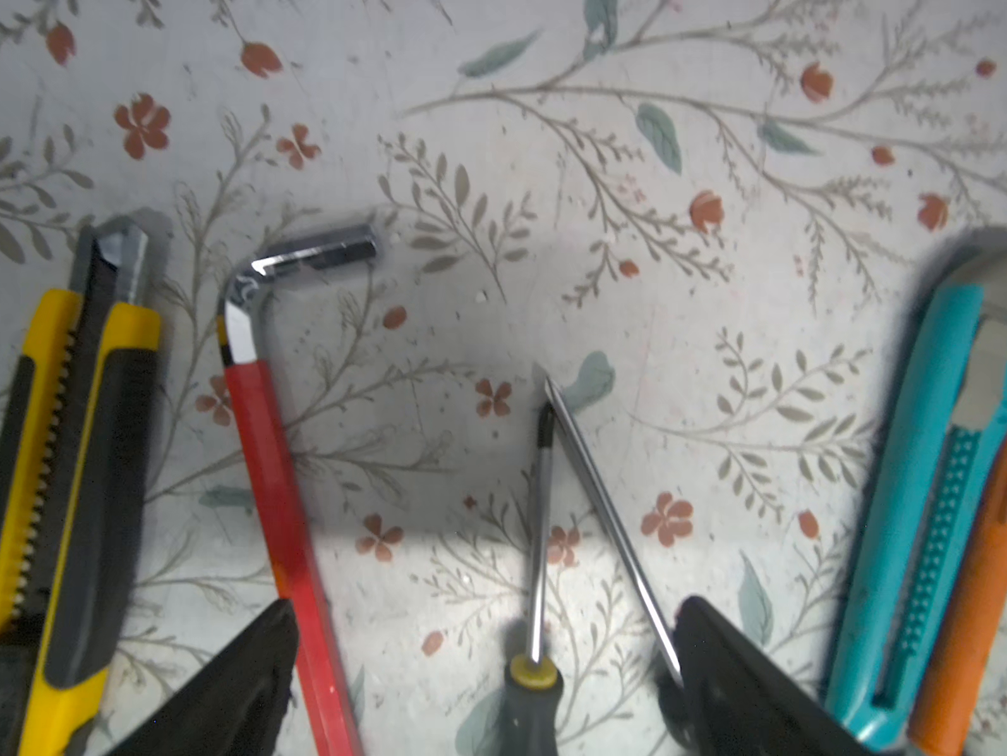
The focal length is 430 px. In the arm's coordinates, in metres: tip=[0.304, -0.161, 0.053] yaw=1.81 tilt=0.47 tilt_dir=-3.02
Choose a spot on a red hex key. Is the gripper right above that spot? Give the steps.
Red hex key: at (273, 460)
Spot straight below the gripper: (475, 550)
Error right in the image ~ -0.059 m
Error up in the image ~ 0.030 m
Image right, in the arm's axes = (cos(yaw), sin(yaw)) = (cos(1.81), sin(1.81)) = (-0.237, 0.972)
Image up, in the arm's axes = (-sin(yaw), cos(yaw)) = (-0.972, -0.237)
Move = error right * image right + error up * image up = -0.059 * (-0.237, 0.972) + 0.030 * (-0.972, -0.237) = (-0.015, -0.064) m
Target = tip + move = (0.304, -0.161) + (-0.015, -0.064) = (0.289, -0.225) m
Length of the move = sqrt((-0.015)**2 + (-0.064)**2) = 0.066 m
Lined up (within 0.02 m)? 0.066 >= 0.02, so no
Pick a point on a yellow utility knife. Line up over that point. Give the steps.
Yellow utility knife: at (50, 500)
Spot straight below the gripper: (475, 550)
Error right in the image ~ -0.119 m
Error up in the image ~ 0.021 m
Image right, in the arm's axes = (cos(yaw), sin(yaw)) = (cos(1.81), sin(1.81)) = (-0.237, 0.972)
Image up, in the arm's axes = (-sin(yaw), cos(yaw)) = (-0.972, -0.237)
Move = error right * image right + error up * image up = -0.119 * (-0.237, 0.972) + 0.021 * (-0.972, -0.237) = (0.008, -0.121) m
Target = tip + move = (0.304, -0.161) + (0.008, -0.121) = (0.312, -0.282) m
Length of the move = sqrt(0.008**2 + (-0.121)**2) = 0.121 m
Already lined up (within 0.02 m)? 0.121 >= 0.02, so no
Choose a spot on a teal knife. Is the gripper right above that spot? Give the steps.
Teal knife: at (942, 500)
Spot straight below the gripper: (475, 550)
Error right in the image ~ 0.149 m
Error up in the image ~ 0.014 m
Image right, in the arm's axes = (cos(yaw), sin(yaw)) = (cos(1.81), sin(1.81)) = (-0.237, 0.972)
Image up, in the arm's axes = (-sin(yaw), cos(yaw)) = (-0.972, -0.237)
Move = error right * image right + error up * image up = 0.149 * (-0.237, 0.972) + 0.014 * (-0.972, -0.237) = (-0.049, 0.142) m
Target = tip + move = (0.304, -0.161) + (-0.049, 0.142) = (0.255, -0.019) m
Length of the move = sqrt((-0.049)**2 + 0.142**2) = 0.150 m
Lined up (within 0.02 m)? 0.150 >= 0.02, so no
